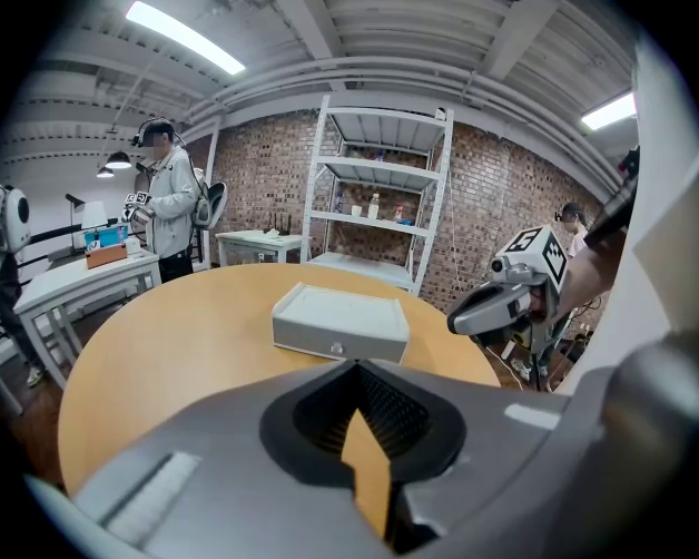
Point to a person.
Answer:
(165, 200)

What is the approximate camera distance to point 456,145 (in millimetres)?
1299

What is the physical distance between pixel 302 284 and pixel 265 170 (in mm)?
2273

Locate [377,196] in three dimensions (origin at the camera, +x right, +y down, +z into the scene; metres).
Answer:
(0.209, -0.618, 1.163)

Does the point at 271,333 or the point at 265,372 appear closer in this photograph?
the point at 265,372

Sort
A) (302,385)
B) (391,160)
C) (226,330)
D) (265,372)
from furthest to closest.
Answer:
(391,160)
(226,330)
(265,372)
(302,385)

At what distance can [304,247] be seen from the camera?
1.30 metres

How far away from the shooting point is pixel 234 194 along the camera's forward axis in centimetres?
200.9

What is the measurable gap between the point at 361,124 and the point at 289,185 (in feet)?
3.66

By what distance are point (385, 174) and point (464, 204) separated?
96.4 cm

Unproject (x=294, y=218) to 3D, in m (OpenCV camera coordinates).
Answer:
(-0.682, -0.751, 1.958)

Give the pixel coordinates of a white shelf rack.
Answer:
[376, 196]

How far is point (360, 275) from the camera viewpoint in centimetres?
79.4

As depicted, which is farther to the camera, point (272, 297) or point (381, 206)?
point (381, 206)

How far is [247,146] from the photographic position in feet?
5.81

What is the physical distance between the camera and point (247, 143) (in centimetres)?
175.4

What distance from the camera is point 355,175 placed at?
147.9 cm

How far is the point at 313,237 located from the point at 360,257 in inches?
23.65

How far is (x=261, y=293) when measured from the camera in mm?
472
